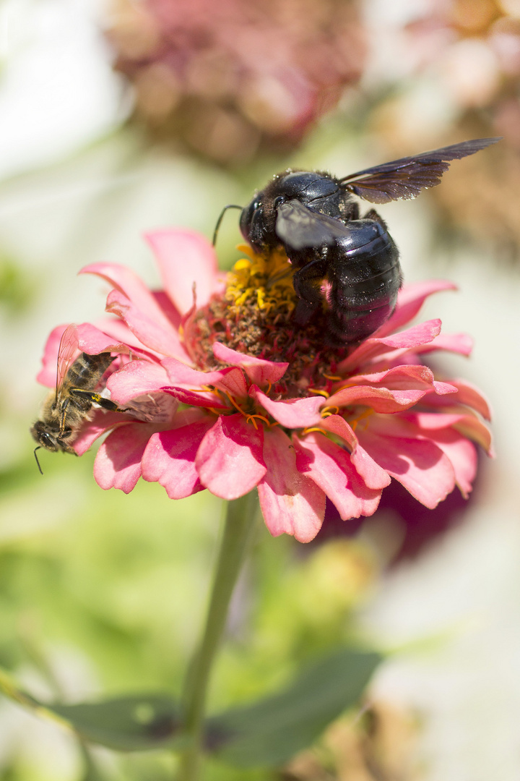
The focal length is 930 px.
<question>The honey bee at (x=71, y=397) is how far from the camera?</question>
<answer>108 millimetres</answer>
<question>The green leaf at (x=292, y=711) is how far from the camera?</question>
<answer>132 millimetres</answer>
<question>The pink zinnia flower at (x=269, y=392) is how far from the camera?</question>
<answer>106 millimetres</answer>
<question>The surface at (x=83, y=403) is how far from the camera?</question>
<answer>108 millimetres</answer>
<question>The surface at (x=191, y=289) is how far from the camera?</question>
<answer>123 millimetres</answer>
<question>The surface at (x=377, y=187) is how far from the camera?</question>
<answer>111 millimetres</answer>
